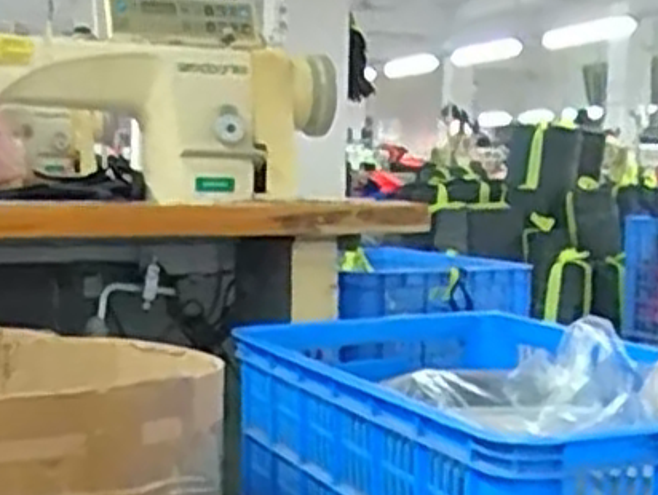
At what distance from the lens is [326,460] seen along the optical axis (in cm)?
103.5

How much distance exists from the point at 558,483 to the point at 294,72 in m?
0.832

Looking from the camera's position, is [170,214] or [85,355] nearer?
[85,355]

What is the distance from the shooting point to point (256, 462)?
119.6 centimetres

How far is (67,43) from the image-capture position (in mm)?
1359

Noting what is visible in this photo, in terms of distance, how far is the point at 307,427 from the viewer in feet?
3.520

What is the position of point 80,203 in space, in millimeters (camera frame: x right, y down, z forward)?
(-331, -59, 1344)

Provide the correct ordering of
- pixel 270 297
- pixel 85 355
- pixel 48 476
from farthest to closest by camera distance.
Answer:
pixel 270 297 > pixel 85 355 > pixel 48 476

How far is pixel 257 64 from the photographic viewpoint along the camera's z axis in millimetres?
1428

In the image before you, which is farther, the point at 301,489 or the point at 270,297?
the point at 270,297

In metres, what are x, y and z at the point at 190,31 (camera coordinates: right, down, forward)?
(-0.206, -0.323, 1.507)

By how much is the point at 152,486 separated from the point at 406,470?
26.9 centimetres

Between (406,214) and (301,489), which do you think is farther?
(406,214)

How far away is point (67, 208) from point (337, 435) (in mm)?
529

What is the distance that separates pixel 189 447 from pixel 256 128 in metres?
0.738

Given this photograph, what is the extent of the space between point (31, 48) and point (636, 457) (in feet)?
3.107

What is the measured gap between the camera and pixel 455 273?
6.123 feet

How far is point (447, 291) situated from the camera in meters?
1.869

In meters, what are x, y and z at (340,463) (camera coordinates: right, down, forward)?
(0.012, 0.216, 1.009)

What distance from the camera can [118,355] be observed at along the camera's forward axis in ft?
3.569

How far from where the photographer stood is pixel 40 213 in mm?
1307

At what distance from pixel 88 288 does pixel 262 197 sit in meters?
0.301

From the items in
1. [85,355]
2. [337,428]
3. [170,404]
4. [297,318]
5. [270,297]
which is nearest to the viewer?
[170,404]
